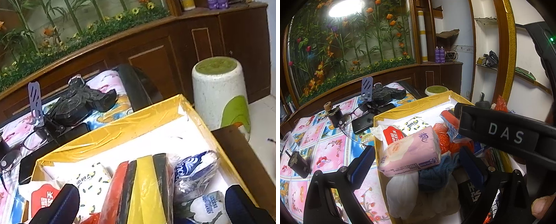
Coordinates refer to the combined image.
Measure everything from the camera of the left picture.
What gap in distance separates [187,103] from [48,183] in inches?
7.76

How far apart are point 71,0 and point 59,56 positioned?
0.369m

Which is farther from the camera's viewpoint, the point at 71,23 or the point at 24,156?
the point at 71,23

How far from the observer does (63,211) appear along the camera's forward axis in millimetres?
86

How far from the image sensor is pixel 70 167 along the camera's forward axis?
0.289 m

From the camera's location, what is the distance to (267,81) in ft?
4.496

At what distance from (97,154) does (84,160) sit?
24 mm

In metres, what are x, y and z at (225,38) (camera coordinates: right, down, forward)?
(0.527, -0.465, 1.146)

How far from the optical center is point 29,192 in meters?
0.215

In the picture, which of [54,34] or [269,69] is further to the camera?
[269,69]

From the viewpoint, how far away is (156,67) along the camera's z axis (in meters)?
1.344

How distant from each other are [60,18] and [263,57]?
1392 millimetres

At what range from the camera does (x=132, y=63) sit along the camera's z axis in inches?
50.89

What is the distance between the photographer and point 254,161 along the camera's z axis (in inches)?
19.78

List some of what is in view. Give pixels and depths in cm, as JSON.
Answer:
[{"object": "box", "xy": [121, 132], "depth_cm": 28.1}, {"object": "white-green stool", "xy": [219, 95], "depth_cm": 99.4}]

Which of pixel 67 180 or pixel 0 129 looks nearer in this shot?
pixel 67 180

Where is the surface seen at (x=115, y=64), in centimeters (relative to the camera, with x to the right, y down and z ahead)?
(-14.4, -29.6, 127.1)

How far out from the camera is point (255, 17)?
3.601 ft
